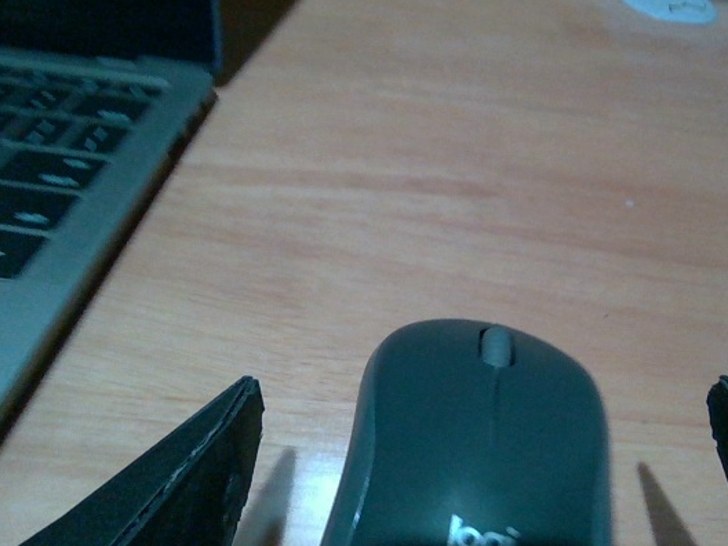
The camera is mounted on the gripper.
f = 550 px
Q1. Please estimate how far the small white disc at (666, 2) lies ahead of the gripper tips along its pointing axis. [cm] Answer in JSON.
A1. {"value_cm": 37.4}

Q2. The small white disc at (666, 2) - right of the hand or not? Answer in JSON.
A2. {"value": true}

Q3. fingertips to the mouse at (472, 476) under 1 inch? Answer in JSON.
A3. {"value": true}

